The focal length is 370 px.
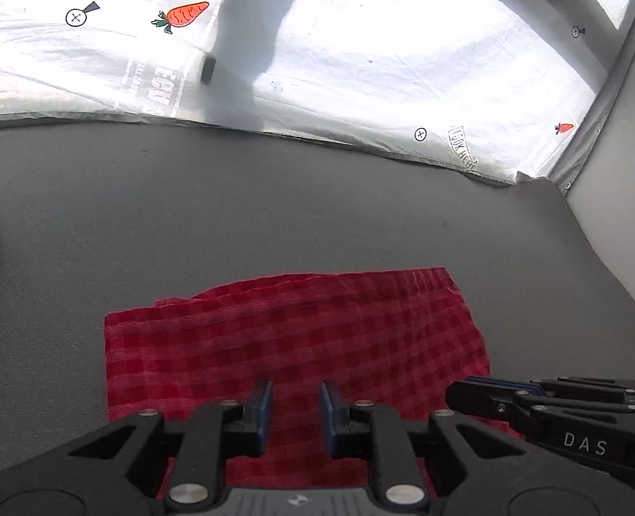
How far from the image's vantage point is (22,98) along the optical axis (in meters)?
0.341

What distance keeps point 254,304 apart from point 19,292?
0.187 meters

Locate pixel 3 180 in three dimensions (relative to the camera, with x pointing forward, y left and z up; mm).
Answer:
(280, 334, 98)

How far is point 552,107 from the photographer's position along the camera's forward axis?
2.231 ft

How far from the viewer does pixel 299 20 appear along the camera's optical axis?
1.383ft

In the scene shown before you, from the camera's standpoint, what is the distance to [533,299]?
454 mm

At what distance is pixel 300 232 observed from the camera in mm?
369

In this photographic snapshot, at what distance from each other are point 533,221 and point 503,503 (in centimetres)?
82.8

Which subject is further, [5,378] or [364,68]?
[364,68]

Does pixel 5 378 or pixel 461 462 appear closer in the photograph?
pixel 461 462

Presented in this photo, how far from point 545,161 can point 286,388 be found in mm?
954

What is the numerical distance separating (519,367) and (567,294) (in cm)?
29.6

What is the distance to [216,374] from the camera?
16.8 cm

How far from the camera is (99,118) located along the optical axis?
1.367 feet

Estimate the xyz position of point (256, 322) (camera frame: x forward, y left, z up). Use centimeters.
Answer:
(18.2, 3.1, -3.2)

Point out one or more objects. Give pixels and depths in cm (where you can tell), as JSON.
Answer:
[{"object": "grey table", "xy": [247, 199], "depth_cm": 38.1}, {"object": "pale wall", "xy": [630, 218]}, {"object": "red checked garment", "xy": [297, 336], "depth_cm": 18.3}, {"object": "white printed sheet", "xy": [346, 66], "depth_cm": 50.2}]

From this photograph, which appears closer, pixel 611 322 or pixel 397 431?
pixel 397 431

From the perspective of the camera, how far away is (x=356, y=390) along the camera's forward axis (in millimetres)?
179
